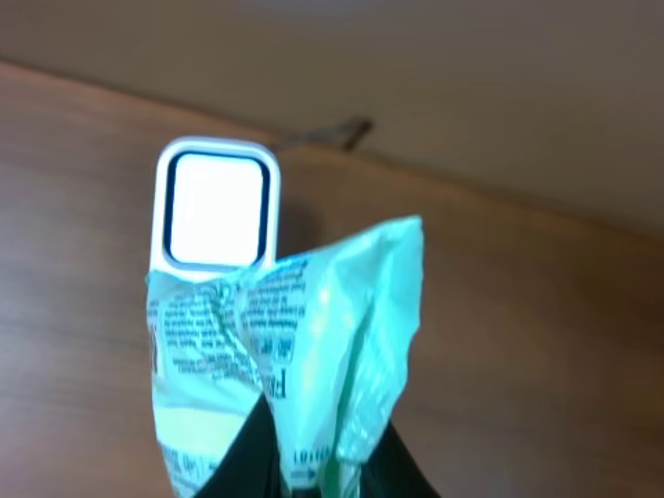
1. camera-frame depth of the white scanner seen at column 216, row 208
Around 12.8 inches
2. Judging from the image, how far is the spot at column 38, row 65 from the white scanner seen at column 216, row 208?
Around 10.2 inches
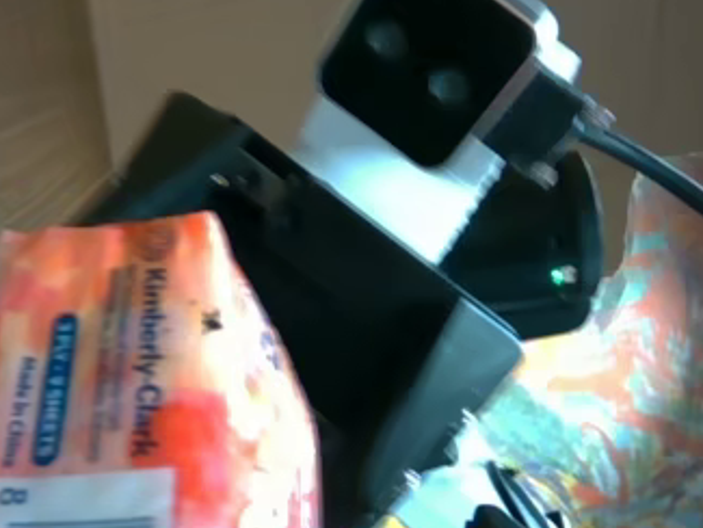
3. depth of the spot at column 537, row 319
Around 10.6 inches
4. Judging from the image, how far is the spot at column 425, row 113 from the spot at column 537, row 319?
Around 4.8 inches
